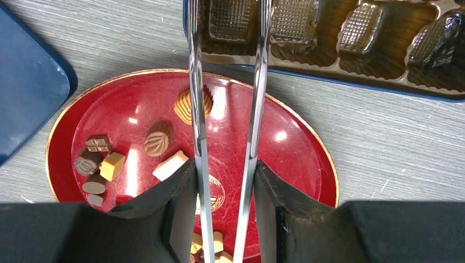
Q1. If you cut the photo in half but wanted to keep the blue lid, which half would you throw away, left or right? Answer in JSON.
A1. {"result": "right"}

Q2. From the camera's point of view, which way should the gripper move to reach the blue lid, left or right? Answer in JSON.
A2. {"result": "left"}

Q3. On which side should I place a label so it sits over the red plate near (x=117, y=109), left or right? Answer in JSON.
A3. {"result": "left"}

